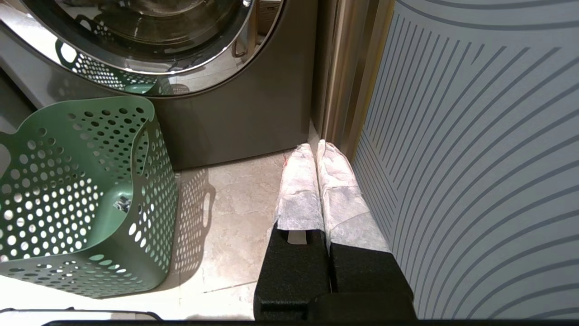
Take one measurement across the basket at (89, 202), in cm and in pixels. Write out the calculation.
Real size ~ 43.3 cm
Edge pixels: (89, 99), (89, 296)
Size in the image = 296 - 99 = 197 px
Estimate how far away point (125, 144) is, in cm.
75.2
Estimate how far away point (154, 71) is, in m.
0.617
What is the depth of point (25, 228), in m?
0.581
